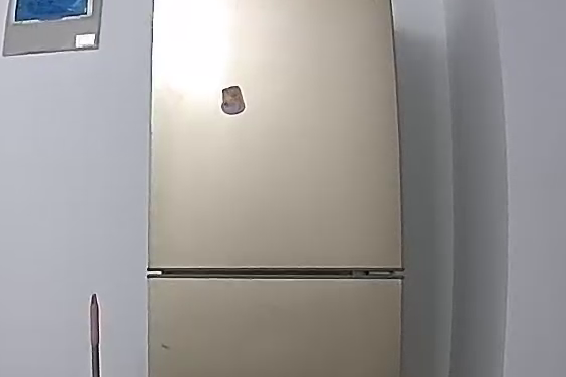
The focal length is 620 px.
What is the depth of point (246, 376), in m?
1.25
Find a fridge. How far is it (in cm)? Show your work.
Position in the image: (273, 211)
Edges: (150, 212), (399, 216)
Span in pixels = sqrt((399 - 150)**2 + (216 - 212)**2) = 249 px
Real span ~ 50.8 cm
Depth = focal length * real span / span in pixels = 620 * 50.8 / 249 = 126.5 cm
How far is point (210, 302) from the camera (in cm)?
125.6
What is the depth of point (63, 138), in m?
1.80
